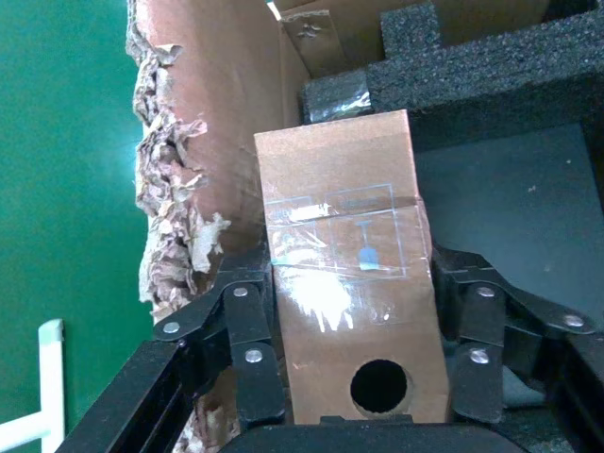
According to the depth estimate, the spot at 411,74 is 28 centimetres from the camera.
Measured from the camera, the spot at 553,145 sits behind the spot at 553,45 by 8 centimetres.
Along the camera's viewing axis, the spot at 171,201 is 15 centimetres out.
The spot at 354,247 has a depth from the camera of 14 centimetres.
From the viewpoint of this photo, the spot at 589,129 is 33 centimetres away.
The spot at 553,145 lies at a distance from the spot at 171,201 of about 31 centimetres.
